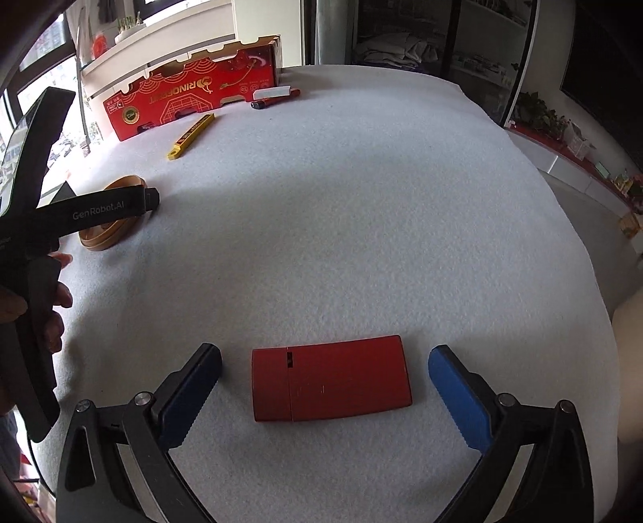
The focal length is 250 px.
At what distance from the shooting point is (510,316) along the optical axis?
0.395ft

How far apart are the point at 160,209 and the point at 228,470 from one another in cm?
19.0

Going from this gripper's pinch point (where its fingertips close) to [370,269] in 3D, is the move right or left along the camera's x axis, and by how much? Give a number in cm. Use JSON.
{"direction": "right", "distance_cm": 2.4}

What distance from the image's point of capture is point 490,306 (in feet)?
0.407

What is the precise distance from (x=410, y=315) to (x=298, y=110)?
0.884 feet

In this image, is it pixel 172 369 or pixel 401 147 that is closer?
pixel 172 369

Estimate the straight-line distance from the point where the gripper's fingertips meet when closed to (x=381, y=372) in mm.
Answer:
38

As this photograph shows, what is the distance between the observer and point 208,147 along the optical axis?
21.4cm

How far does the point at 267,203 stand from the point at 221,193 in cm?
4.2

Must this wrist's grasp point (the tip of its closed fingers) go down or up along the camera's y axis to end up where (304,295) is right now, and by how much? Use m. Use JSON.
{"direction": "up", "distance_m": 0.026}

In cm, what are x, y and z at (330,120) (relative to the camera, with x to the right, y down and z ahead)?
(0.7, -16.9, 23.5)

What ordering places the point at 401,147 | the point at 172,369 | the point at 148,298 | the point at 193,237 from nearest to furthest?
the point at 172,369
the point at 148,298
the point at 193,237
the point at 401,147

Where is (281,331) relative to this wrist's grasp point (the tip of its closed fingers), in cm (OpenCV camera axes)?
(-2.2, -0.9, -1.1)

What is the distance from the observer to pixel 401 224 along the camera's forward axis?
0.155 m

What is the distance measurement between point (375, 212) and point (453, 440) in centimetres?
14.4

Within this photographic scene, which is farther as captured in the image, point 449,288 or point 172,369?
point 449,288

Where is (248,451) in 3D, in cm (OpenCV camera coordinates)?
(-3.4, 7.9, 8.7)

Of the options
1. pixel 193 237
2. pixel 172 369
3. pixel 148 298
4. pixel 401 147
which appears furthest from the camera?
pixel 401 147

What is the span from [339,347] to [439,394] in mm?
56

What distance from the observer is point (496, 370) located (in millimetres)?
104

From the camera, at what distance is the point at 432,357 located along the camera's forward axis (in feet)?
0.334

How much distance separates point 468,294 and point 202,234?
0.566 ft

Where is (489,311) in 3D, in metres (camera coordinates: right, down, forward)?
(0.098, 0.021, 0.123)

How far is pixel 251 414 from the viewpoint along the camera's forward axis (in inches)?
3.81

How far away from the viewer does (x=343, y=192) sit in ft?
0.556

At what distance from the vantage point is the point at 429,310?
12.4cm
